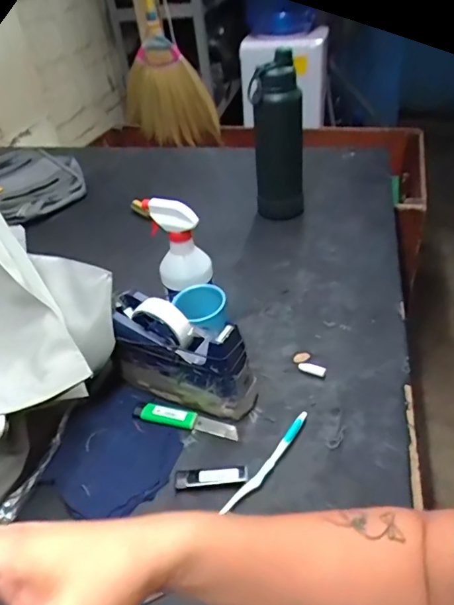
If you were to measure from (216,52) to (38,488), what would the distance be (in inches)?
95.93

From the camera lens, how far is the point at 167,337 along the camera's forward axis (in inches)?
23.02

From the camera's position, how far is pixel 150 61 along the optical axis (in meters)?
1.815

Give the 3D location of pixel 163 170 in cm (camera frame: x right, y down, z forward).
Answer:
(-15.8, -33.1, 120.0)

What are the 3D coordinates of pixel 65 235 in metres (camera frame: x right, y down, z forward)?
(-0.375, -0.156, 1.110)

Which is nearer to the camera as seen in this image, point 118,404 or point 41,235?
point 118,404

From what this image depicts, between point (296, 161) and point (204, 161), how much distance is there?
393 millimetres

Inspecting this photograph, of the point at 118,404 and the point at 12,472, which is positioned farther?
the point at 118,404

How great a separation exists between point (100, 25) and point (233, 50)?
635mm

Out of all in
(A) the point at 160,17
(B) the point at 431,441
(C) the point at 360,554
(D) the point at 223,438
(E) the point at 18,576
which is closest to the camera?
(E) the point at 18,576

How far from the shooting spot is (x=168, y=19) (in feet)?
5.659

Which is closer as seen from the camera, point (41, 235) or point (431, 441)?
point (41, 235)

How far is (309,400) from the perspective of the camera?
0.612 meters

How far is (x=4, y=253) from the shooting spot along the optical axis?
54.5 centimetres

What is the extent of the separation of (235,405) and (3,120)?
132.2 centimetres

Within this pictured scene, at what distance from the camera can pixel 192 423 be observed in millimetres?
591

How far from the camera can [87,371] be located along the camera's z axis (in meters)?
0.503

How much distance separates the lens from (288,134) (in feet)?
2.753

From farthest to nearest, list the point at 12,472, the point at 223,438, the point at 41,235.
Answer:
the point at 41,235
the point at 223,438
the point at 12,472

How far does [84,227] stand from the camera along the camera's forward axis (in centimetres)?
112.8

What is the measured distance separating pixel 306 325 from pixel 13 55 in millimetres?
1375

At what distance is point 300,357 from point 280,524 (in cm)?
38.8

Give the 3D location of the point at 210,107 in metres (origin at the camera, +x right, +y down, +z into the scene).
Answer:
(-0.062, -0.741, 1.823)
